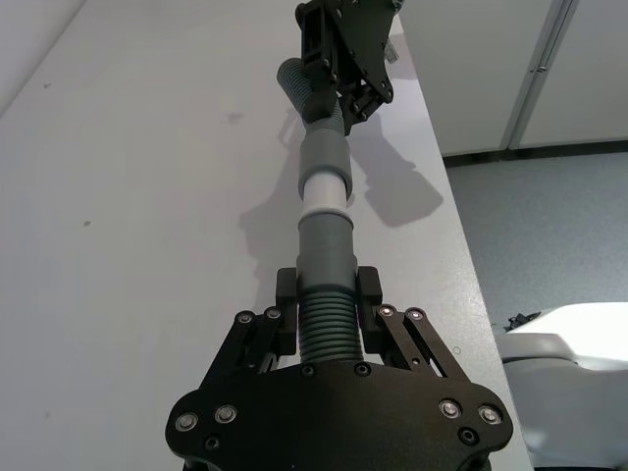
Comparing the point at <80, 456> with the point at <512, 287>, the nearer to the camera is the point at <80, 456>.
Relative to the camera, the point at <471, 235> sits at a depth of 1.104 metres.
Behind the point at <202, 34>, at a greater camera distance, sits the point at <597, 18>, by 0.408 metres.
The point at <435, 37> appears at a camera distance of 0.936 metres.
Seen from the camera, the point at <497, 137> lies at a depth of 1.172 metres.
